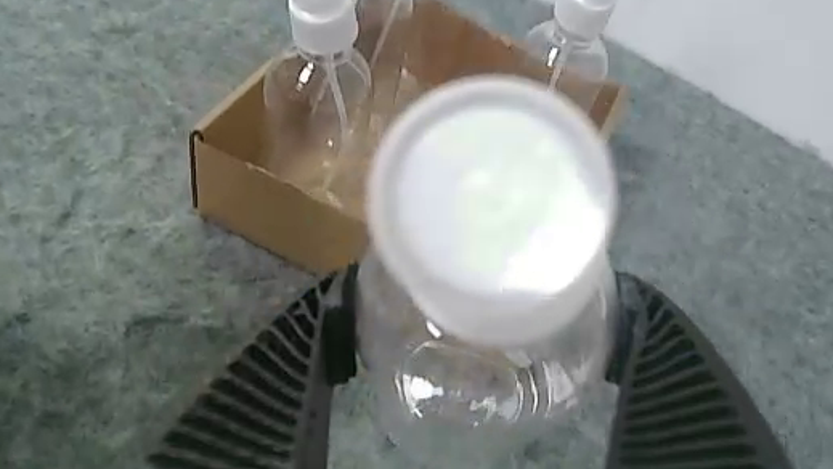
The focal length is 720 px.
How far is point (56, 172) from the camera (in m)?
0.311
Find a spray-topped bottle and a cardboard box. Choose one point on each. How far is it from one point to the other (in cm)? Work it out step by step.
Spray-topped bottle: at (316, 85), depth ≈ 25.9 cm
Cardboard box: at (235, 191), depth ≈ 29.0 cm
Difference in the image plane ≈ 5.6 cm
Depth difference = 29.0 − 25.9 = 3.1 cm
Straight-line distance = √(difference in the image plane² + depth difference²) = √(5.6² + 3.1²) = 6.4 cm
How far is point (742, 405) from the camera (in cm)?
9.2
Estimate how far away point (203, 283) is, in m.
0.290
